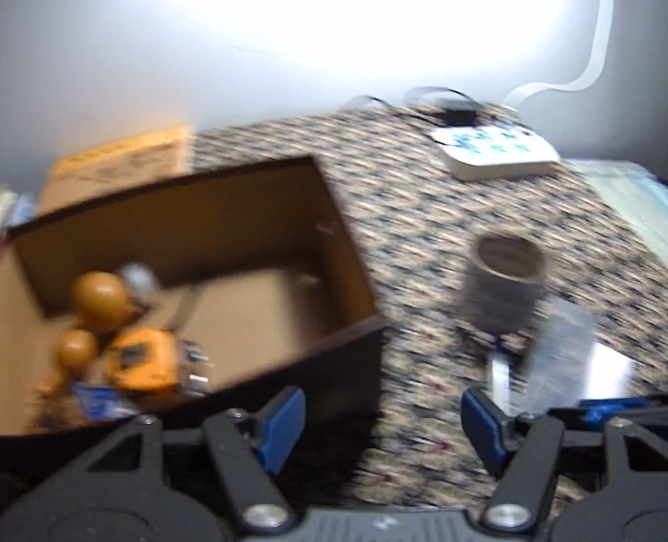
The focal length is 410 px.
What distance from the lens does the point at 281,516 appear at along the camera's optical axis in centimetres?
5.7

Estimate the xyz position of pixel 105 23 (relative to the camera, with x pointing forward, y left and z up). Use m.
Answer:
(0.482, 0.367, 0.383)

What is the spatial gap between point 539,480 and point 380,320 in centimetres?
15.7

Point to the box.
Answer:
(343, 254)

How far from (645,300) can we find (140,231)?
53.5 cm

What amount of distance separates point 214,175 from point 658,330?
473 mm

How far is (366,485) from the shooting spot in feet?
0.85

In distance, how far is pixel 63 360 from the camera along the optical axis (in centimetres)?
29.6

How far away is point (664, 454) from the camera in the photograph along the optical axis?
0.197 ft

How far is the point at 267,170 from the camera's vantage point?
14.08 inches

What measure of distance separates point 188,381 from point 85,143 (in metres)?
0.53

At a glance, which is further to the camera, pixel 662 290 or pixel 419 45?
pixel 419 45

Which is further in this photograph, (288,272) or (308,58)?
(308,58)

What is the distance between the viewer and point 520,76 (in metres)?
0.70

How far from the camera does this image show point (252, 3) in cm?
53.2

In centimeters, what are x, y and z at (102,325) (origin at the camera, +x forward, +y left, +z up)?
(32.5, 20.8, -4.5)

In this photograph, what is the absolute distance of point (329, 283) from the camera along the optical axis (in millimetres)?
392

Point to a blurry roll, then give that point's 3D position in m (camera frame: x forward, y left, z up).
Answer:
(507, 282), at (0.301, -0.134, -0.008)

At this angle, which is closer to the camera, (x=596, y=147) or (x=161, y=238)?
(x=161, y=238)
